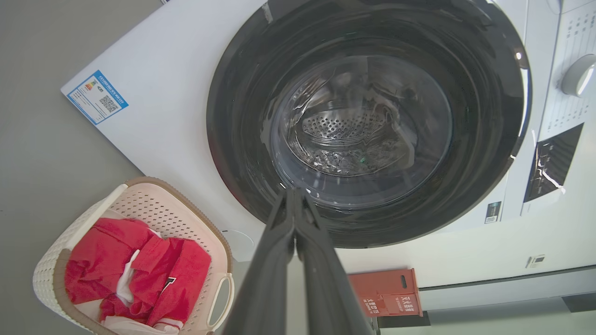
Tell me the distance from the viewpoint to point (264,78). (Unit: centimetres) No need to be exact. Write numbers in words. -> thirty-one centimetres
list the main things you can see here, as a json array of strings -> ["washing machine", "laundry basket", "red clothes", "blue and white sticker", "red box or packet", "gripper"]
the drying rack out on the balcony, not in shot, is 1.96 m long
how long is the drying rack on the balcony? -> 1.96 m long
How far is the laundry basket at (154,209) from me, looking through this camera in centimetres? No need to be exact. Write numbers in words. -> forty-three centimetres
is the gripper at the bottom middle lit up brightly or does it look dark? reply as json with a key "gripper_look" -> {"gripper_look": "dark"}
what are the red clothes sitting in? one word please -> basket
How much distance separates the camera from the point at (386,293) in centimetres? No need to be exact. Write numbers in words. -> one hundred twenty-three centimetres
